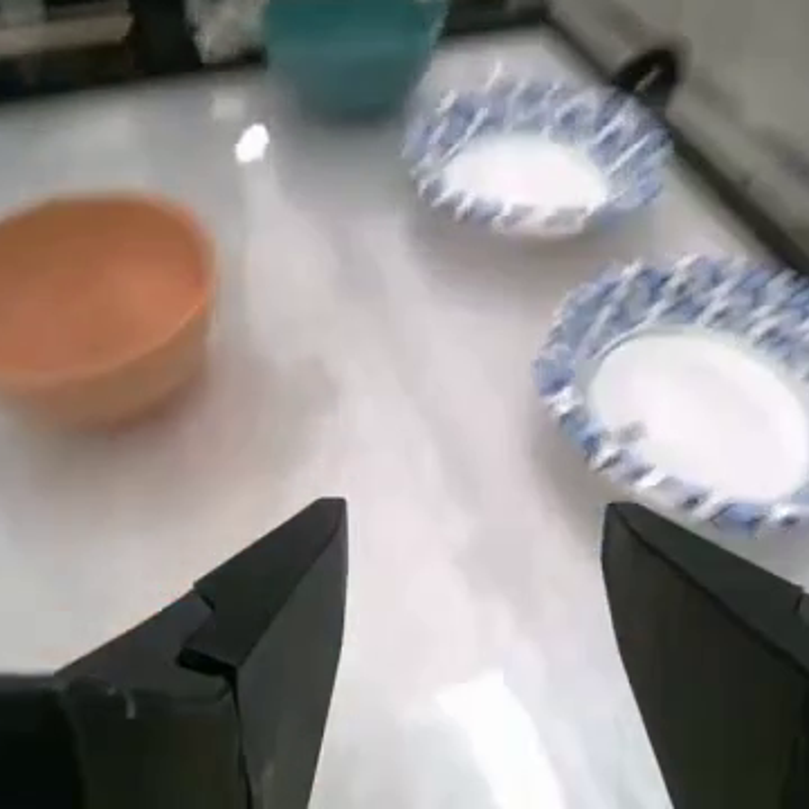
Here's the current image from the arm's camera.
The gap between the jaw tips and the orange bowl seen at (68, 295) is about 395 millimetres.
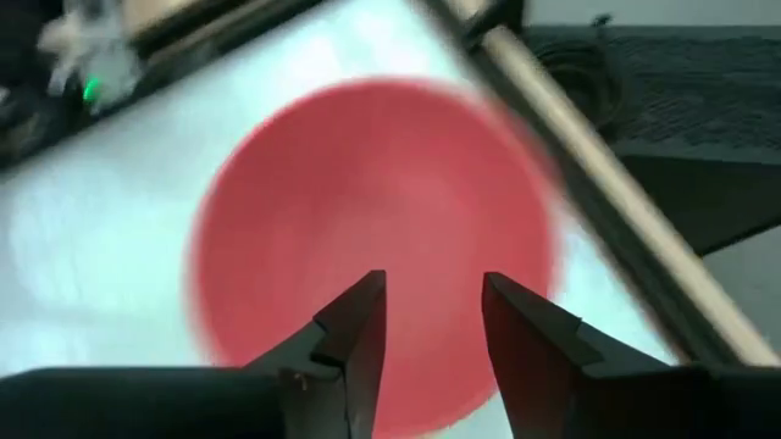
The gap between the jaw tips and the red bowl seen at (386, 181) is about 118 millimetres.
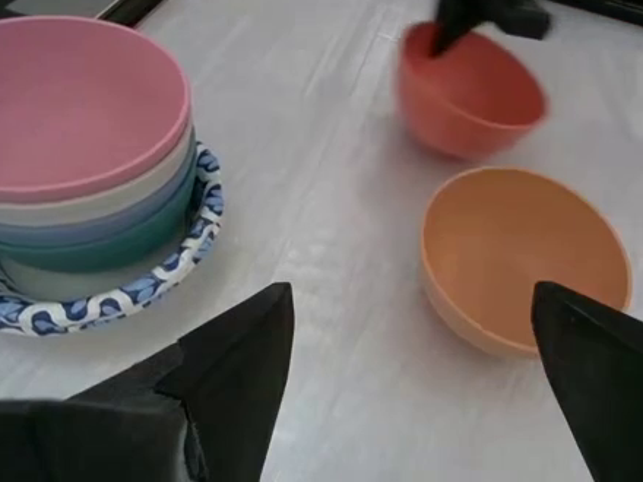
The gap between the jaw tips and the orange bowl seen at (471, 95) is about 396 millimetres.
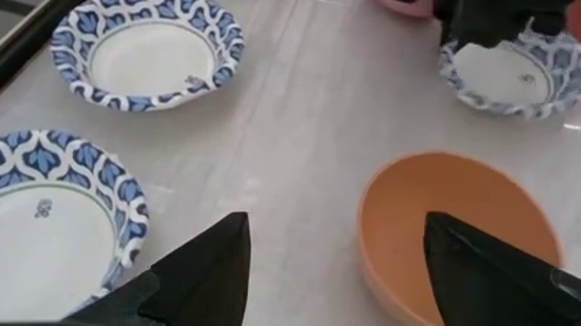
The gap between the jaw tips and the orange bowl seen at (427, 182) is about 300 millimetres.
